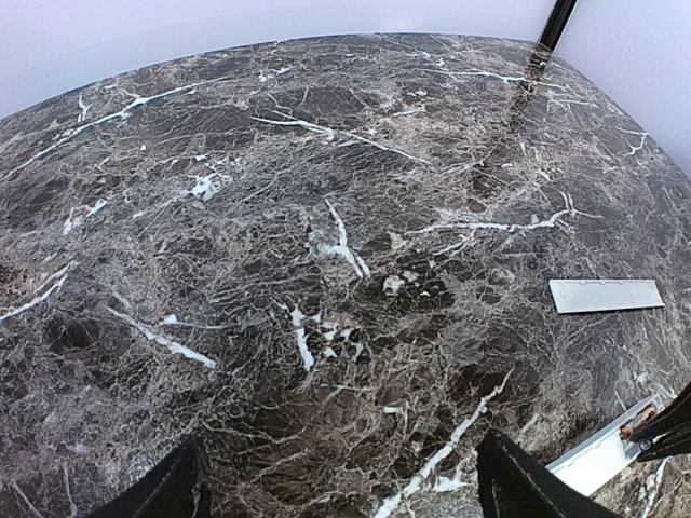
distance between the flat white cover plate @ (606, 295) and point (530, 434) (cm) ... 15
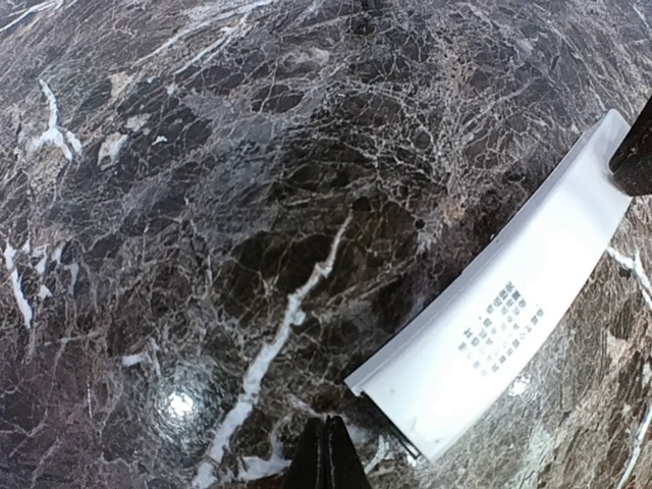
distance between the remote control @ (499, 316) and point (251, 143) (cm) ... 10
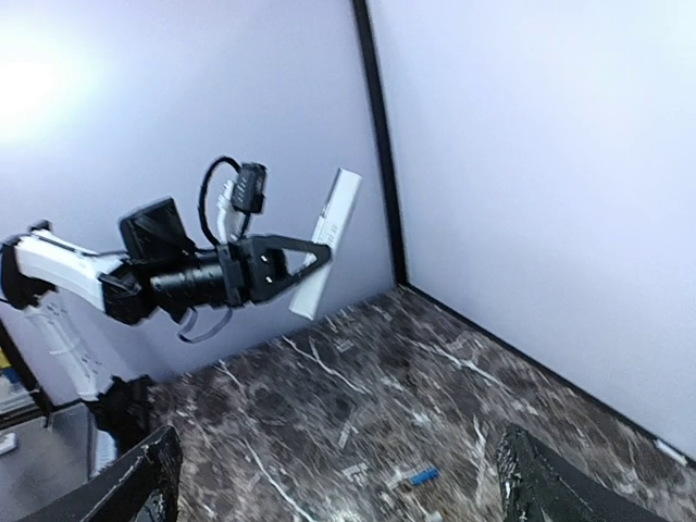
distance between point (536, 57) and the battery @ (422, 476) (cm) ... 65
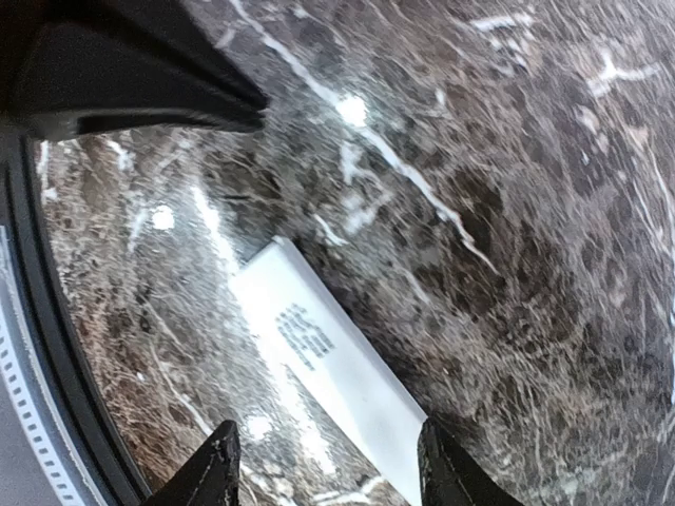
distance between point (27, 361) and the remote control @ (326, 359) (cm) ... 24
